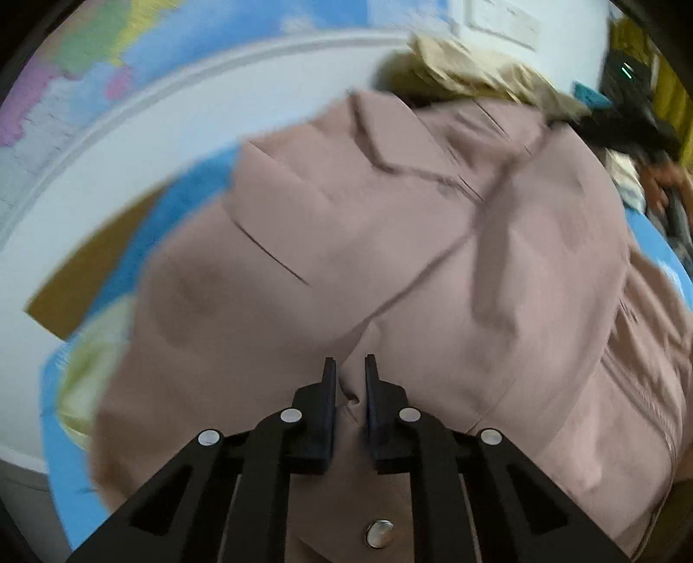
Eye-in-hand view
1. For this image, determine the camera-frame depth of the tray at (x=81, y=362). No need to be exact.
No tray in view, so I can't say.
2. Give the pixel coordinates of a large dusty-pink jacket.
(x=329, y=243)
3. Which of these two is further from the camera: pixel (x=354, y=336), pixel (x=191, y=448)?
pixel (x=354, y=336)
